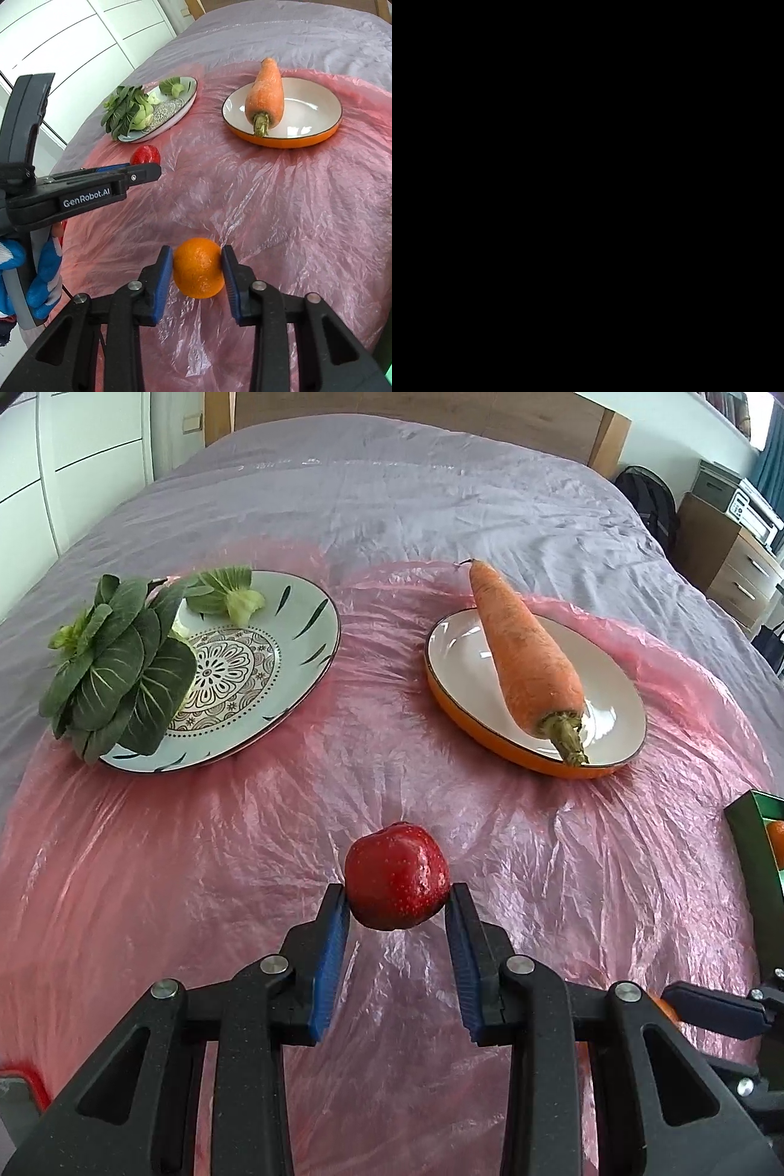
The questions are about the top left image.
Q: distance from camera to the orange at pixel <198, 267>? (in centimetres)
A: about 11.0 centimetres
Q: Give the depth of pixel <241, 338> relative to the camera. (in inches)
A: about 4.3 inches
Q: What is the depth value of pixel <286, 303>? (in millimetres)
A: about 65 millimetres
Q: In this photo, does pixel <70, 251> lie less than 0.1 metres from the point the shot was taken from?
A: no
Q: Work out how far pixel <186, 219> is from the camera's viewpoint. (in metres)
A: about 0.187 metres
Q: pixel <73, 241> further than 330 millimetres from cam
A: no
